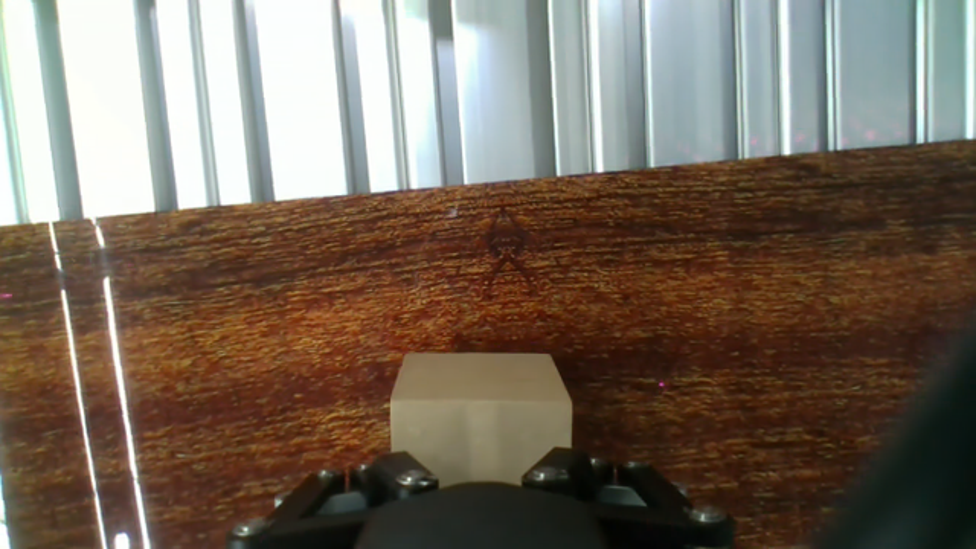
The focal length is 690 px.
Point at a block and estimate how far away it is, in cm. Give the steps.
Location: (481, 418)
Edge pixels: (391, 419), (572, 419)
Size in pixels = 572 - 391 = 181 px
True size ~ 5.1 cm
Depth = focal length * true size / size in pixels = 690 * 5.1 / 181 = 19.4 cm
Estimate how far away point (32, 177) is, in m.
0.29
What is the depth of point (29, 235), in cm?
28.8
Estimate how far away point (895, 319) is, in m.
0.30
